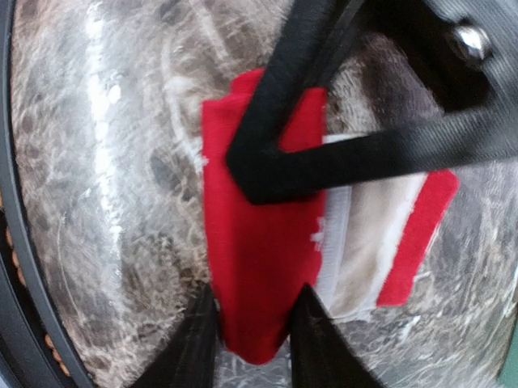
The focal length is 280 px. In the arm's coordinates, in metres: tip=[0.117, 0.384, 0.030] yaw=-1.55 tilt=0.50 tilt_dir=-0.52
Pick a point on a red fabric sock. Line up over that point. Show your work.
Red fabric sock: pixel (439, 189)
Spot straight below the gripper: (254, 293)
Error right in the picture ≈ 0.079 m
Error up in the picture ≈ 0.028 m
Picture right, in the arm's axes = (cos(yaw), sin(yaw)) = (cos(-1.55), sin(-1.55)) = (0.021, -1.000)
Picture up, in the arm's axes = (-sin(yaw), cos(yaw)) = (1.000, 0.021)
Move = error right × picture right + error up × picture up = 0.079 × (0.021, -1.000) + 0.028 × (1.000, 0.021) = (0.030, -0.078) m
Target = tip + move = (0.117, 0.384) + (0.030, -0.078) = (0.147, 0.306) m
Distance to move = √(0.030² + (-0.078)²) = 0.084 m
Lined up already (within 0.02 m)? 0.084 ≥ 0.02, so no
